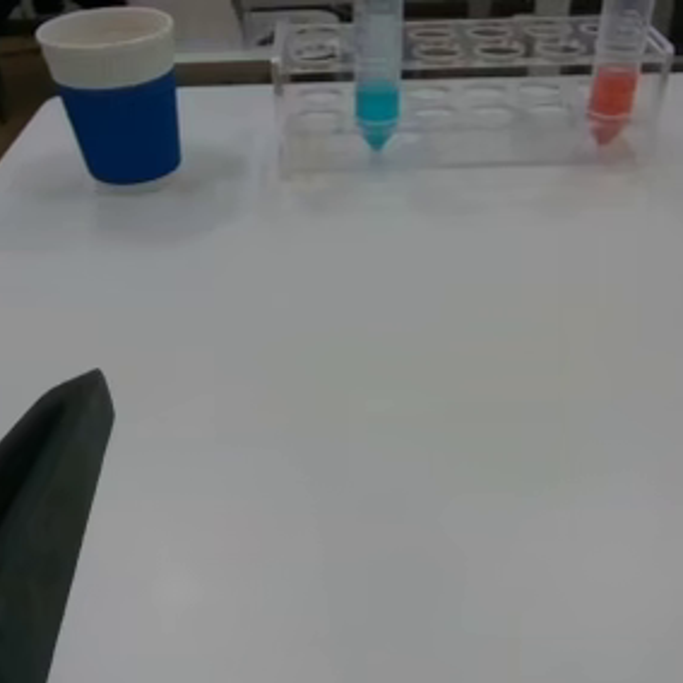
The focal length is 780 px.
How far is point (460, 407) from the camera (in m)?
0.336
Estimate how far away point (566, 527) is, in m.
0.286
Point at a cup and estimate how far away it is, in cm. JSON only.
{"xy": [109, 46], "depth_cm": 41.4}
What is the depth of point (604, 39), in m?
0.455
